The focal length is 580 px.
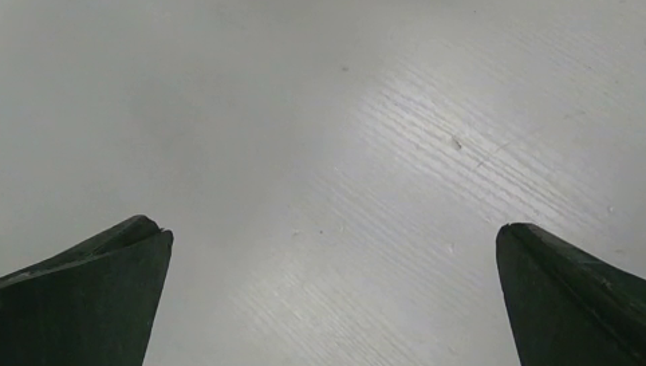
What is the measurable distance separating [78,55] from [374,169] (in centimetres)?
26.1

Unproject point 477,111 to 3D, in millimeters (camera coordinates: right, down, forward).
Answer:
(96, -44, 352)

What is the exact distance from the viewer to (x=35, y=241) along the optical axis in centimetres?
44.8

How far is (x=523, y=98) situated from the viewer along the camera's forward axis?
0.344m

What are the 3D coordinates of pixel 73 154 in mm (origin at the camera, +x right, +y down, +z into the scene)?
(-191, -22, 447)

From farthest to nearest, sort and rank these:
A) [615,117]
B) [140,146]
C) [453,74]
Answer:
[140,146], [453,74], [615,117]

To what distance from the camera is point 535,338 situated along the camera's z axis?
0.123 m

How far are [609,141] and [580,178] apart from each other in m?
0.027

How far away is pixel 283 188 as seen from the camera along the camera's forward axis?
38.7 centimetres

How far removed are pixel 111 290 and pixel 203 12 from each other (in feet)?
1.138

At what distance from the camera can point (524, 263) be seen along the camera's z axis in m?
0.130

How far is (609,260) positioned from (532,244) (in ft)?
0.741

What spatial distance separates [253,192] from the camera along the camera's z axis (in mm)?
394

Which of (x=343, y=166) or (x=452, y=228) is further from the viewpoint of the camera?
(x=343, y=166)

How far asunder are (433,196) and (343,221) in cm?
5.9

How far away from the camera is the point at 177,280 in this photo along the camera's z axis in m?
0.404

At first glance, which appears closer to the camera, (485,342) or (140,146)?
(485,342)

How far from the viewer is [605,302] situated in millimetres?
92

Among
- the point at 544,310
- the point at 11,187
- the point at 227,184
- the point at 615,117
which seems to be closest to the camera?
the point at 544,310

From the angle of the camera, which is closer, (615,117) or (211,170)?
(615,117)

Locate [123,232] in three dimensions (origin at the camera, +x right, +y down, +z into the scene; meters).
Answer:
(-0.043, 0.011, 0.128)

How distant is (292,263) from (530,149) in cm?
16.4

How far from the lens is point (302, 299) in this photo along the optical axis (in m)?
0.374
